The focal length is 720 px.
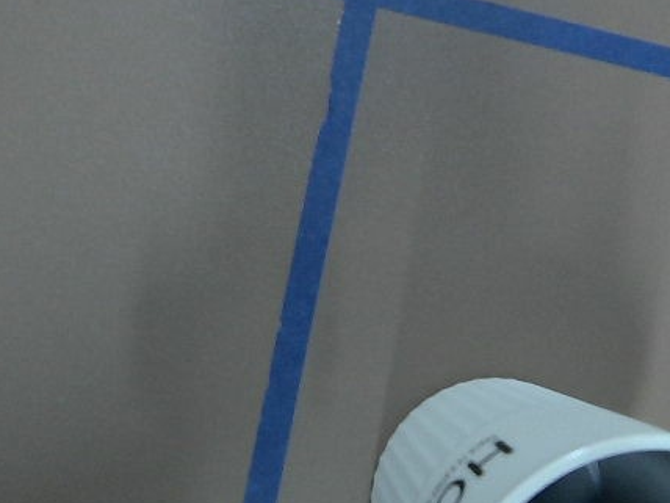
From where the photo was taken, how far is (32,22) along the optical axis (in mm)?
217

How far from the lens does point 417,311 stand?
0.226 meters

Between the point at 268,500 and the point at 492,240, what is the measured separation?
0.349 feet

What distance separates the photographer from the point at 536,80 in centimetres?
23.1

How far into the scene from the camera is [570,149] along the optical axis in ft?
0.761

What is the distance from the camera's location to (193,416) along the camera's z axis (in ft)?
0.720

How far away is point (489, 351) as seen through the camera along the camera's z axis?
22.8 cm

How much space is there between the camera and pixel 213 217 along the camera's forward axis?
0.725 feet

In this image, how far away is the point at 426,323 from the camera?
226 mm

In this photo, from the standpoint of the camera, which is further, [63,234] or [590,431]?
[63,234]

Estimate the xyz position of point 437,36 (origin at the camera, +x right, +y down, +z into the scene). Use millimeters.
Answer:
(32, -68, 229)

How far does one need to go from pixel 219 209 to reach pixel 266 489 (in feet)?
0.283

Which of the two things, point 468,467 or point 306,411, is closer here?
point 468,467

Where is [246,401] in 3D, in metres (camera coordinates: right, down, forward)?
(-0.027, 0.046, 0.221)

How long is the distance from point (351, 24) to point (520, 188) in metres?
0.074

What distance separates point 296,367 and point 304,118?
0.077 meters

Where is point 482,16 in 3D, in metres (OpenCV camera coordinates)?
(0.047, -0.075, 0.230)

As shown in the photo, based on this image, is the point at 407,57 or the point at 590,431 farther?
the point at 407,57

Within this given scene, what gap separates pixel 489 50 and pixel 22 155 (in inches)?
5.73

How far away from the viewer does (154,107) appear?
220 millimetres

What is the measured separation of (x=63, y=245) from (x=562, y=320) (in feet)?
0.511
